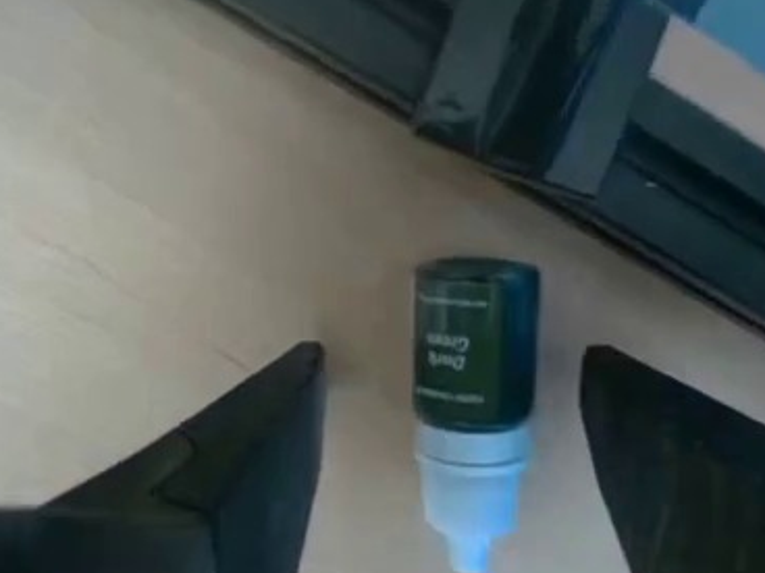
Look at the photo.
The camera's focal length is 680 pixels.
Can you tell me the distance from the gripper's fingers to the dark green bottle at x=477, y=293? Approx. 0.024 meters
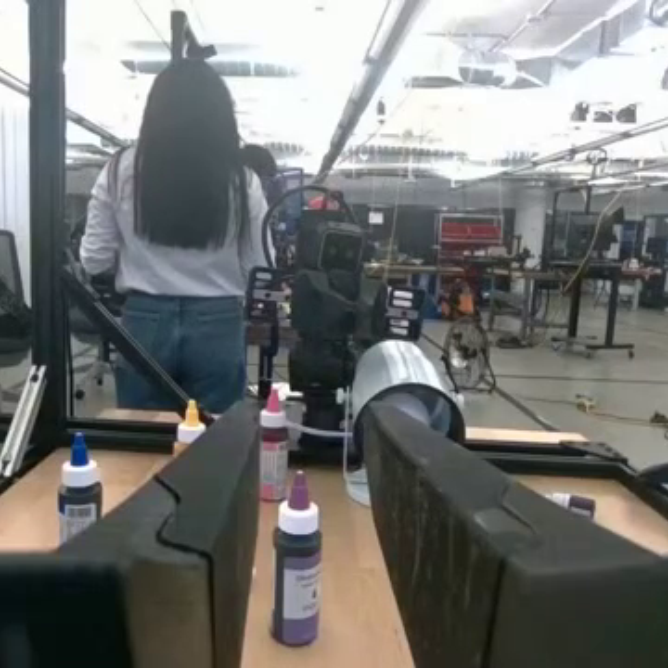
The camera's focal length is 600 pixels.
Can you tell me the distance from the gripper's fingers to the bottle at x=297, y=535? Approx. 0.324 meters
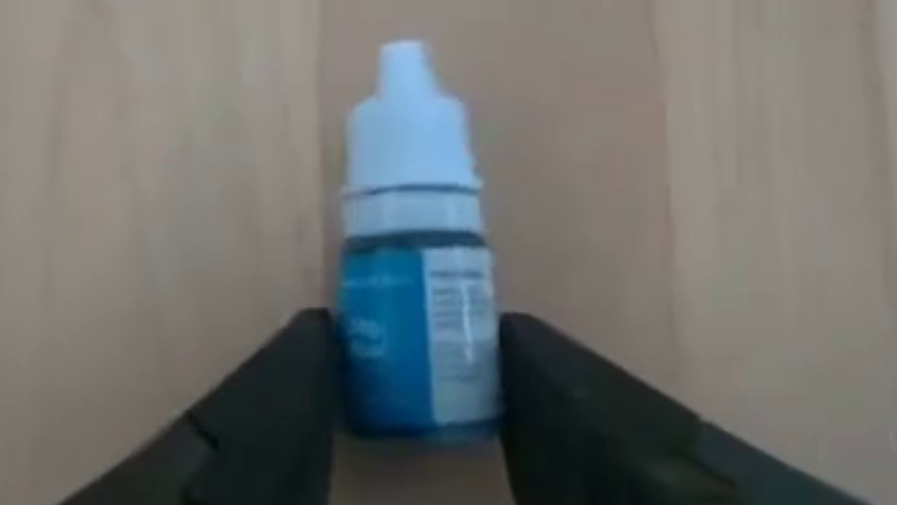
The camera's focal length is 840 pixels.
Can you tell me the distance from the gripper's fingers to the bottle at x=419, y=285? Approx. 0.024 meters
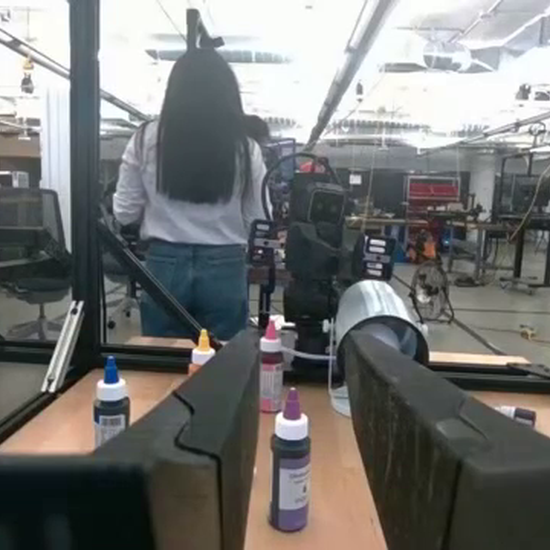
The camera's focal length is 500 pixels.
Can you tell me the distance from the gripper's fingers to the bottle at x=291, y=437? Approx. 0.323 meters
